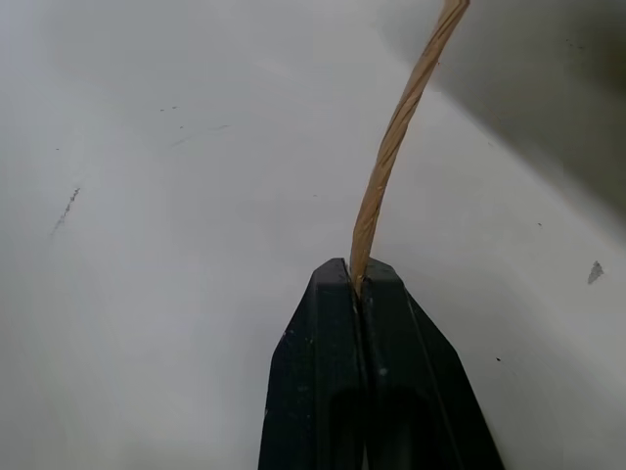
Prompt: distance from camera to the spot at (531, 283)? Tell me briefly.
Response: It's 94 millimetres away.

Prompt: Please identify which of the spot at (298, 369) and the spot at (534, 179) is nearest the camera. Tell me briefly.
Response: It looks like the spot at (298, 369) is nearer.

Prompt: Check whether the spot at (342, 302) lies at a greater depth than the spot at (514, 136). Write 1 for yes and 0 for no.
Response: 0

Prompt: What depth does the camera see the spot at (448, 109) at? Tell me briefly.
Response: Approximately 111 millimetres.

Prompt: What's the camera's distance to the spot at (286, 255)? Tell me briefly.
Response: Estimated at 94 millimetres.

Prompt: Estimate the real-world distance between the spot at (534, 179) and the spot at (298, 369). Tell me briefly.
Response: That's roughly 85 millimetres.

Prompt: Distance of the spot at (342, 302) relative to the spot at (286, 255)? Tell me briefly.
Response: It's about 24 millimetres.

